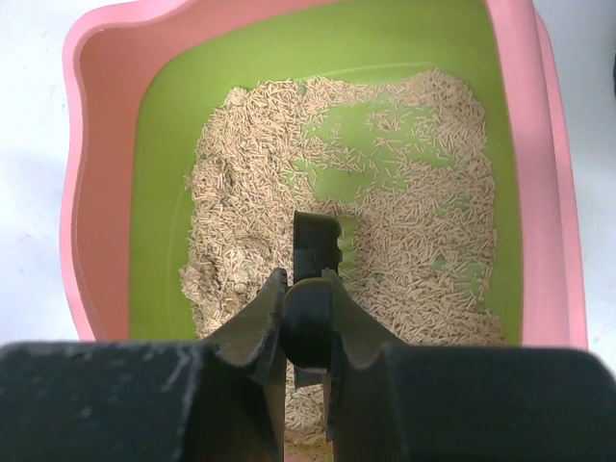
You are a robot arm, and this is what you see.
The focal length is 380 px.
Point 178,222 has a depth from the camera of 31.2 cm.
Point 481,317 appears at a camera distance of 25.4 cm.
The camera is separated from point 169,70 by 27.1 cm.
